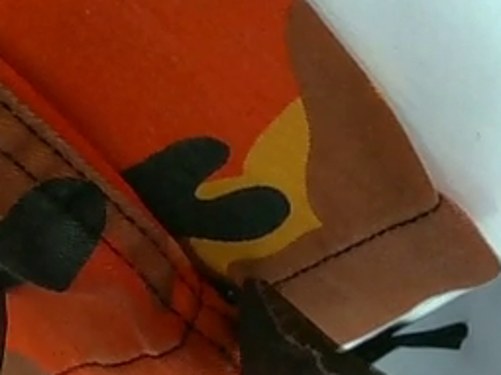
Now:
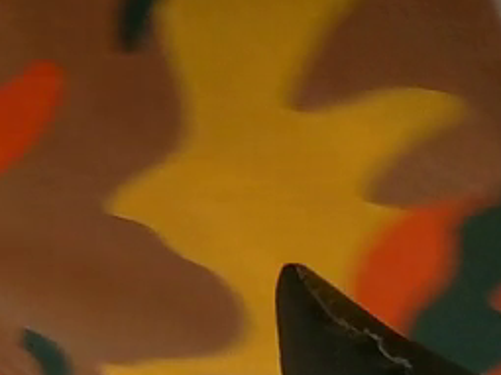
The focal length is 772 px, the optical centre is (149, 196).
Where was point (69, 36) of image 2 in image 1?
out of view
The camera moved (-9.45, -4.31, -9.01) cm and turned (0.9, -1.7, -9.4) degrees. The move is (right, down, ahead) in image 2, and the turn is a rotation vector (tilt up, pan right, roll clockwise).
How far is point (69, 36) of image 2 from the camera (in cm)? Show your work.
In image 1: out of view, so can't triangulate
Depth ≈ 18.2 cm
